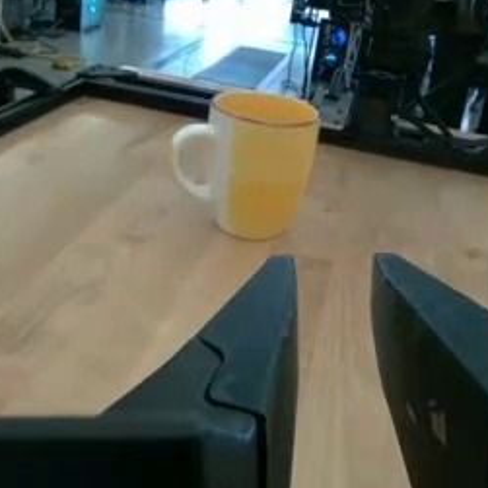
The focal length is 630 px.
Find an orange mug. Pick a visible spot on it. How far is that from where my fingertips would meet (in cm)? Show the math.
Where the fingertips would meet: at (330, 274), depth ≈ 11.0 cm
Orange mug: at (259, 131), depth ≈ 46.0 cm
Ahead = object depth - fingertip depth = 46.0 - 11.0 = 35.0 cm
Right of the fingertips ≈ -1.9 cm
Down from the fingertips ≈ -4.3 cm
Total distance = sqrt(ahead^2 + right^2 + down^2) = sqrt(35.0^2 + (-1.9)^2 + (-4.3)^2) = 35.3 cm
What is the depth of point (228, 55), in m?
4.61
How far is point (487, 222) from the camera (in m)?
0.61
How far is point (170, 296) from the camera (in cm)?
41.5
